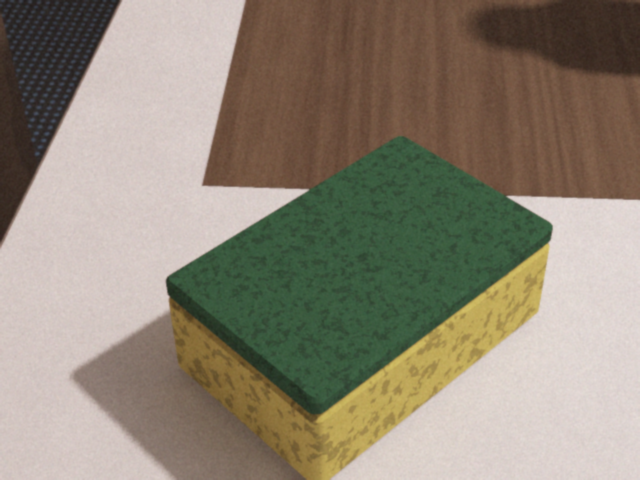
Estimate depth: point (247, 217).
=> about 34.7 centimeters
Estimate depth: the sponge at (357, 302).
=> about 27.0 centimeters
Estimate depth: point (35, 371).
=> about 30.1 centimeters
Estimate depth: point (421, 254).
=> about 28.3 centimeters
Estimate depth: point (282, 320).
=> about 26.6 centimeters
